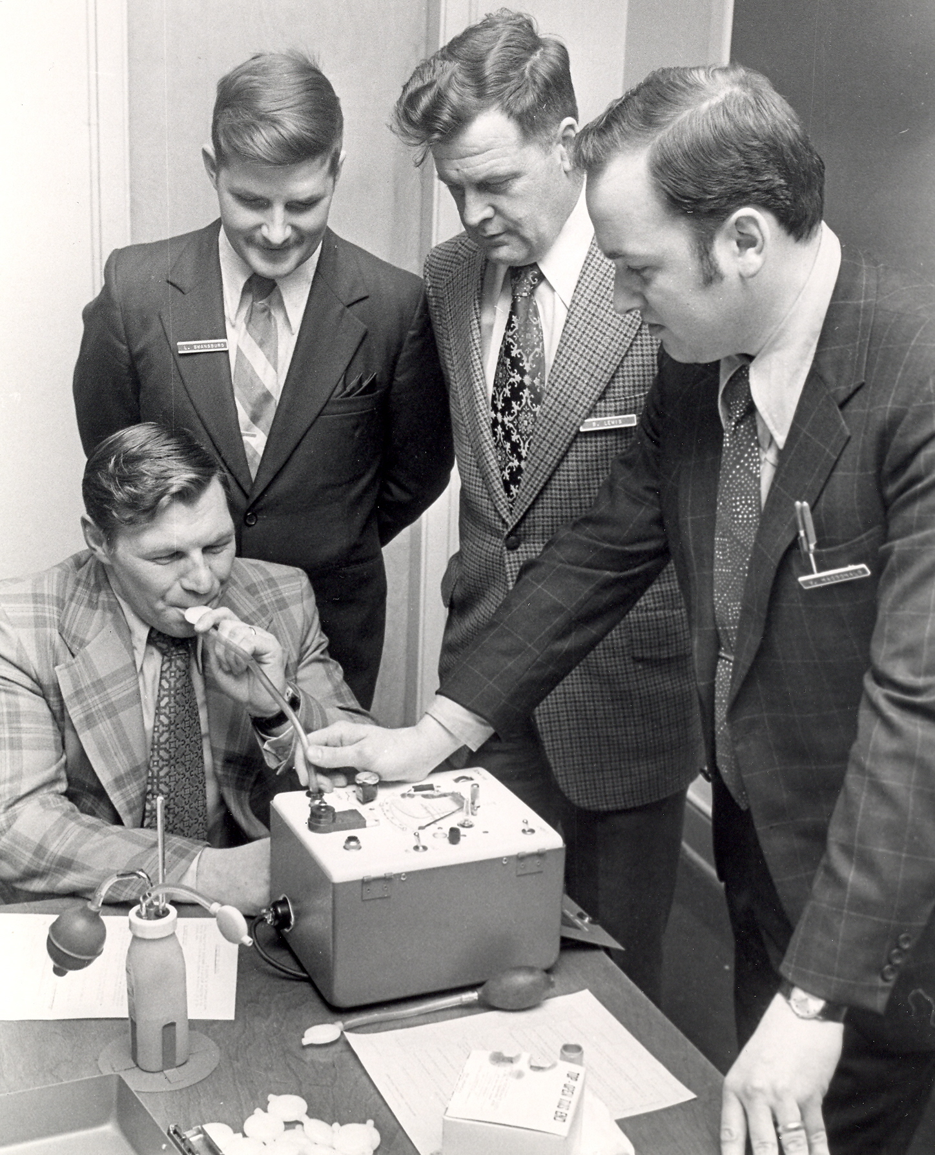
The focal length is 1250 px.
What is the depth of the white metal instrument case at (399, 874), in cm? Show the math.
Edge pixels: (270, 887), (562, 887)
Physical size ≈ 35.5 cm
Apparent size = 562 − 270 = 292 px
Distance from the camera = focal length × physical size / apparent size = 1250 × 35.5 / 292 = 152.0 cm
